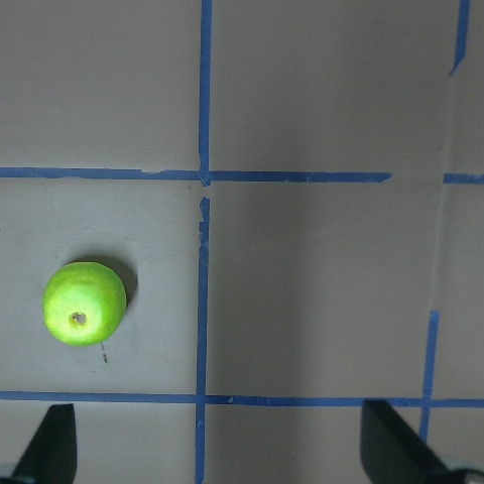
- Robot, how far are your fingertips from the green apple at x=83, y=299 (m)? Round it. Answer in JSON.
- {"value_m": 0.28}
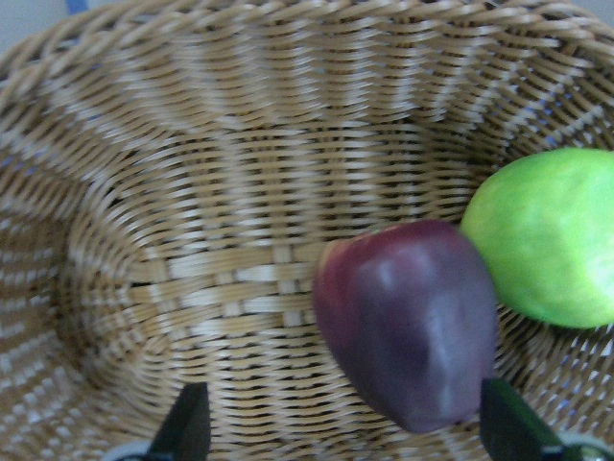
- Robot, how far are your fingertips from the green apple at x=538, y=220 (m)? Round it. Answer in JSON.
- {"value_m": 0.11}
